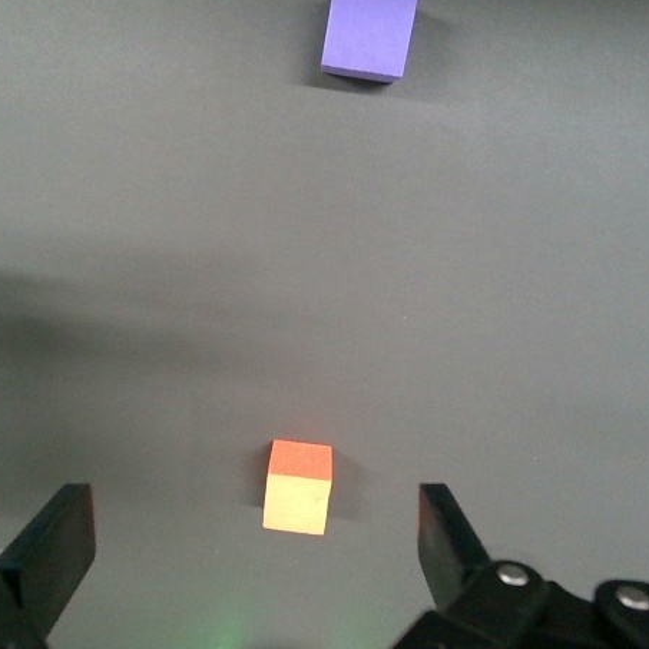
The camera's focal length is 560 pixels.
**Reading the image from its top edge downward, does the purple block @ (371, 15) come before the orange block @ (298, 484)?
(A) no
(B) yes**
B

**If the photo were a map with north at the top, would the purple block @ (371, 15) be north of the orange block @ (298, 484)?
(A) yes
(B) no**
A

